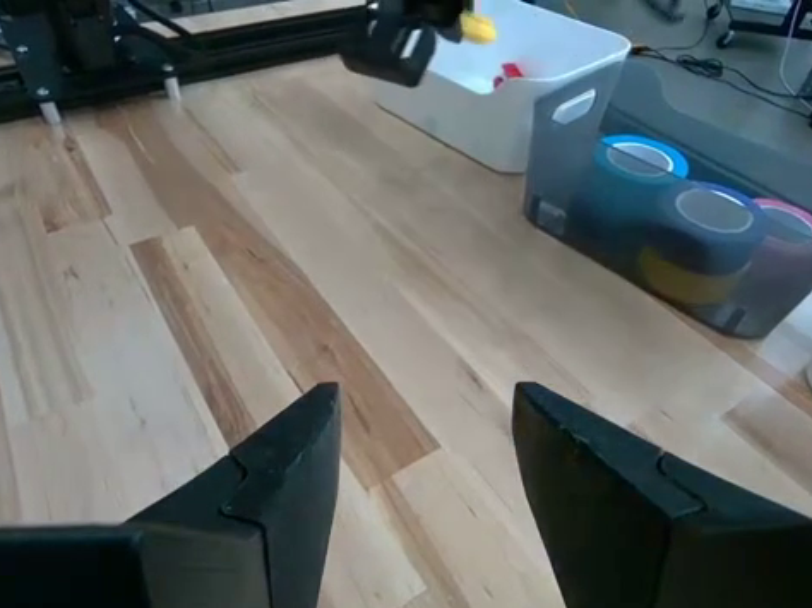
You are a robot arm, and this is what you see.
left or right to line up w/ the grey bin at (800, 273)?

Right

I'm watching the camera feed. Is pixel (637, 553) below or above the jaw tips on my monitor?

Below

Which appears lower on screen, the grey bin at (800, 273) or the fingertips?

The fingertips

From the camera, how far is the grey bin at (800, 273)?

287 millimeters

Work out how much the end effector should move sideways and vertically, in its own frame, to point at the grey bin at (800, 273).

Right by 205 millimeters / down by 28 millimeters

